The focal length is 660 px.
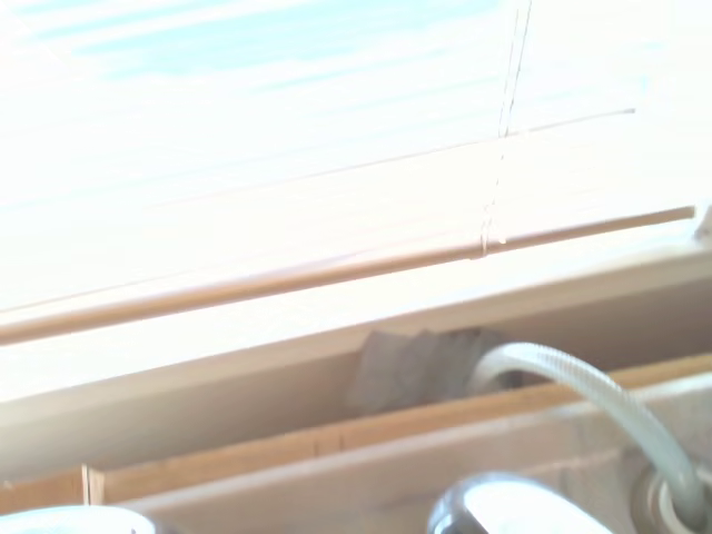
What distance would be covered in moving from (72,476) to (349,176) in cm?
23.0

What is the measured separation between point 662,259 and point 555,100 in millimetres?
158

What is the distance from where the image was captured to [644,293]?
20.01 inches

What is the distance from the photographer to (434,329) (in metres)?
0.493

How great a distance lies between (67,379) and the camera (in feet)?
1.536

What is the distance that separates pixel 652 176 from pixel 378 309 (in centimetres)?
20.9

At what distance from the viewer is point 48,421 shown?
486 mm

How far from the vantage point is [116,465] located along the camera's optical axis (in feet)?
1.705

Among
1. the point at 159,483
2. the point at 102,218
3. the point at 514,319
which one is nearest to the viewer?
the point at 159,483

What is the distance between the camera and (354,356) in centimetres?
49.4

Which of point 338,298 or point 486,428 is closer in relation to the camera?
point 486,428

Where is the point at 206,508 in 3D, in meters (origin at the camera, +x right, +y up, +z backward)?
(-0.077, -0.115, -0.324)

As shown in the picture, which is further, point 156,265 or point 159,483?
point 156,265

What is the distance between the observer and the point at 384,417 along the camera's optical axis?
373mm

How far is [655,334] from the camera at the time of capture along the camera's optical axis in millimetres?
533

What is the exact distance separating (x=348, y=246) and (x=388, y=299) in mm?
55

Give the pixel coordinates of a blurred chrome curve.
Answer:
(505, 507)

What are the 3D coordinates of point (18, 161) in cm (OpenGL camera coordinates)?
(-20.2, 6.3, -39.1)
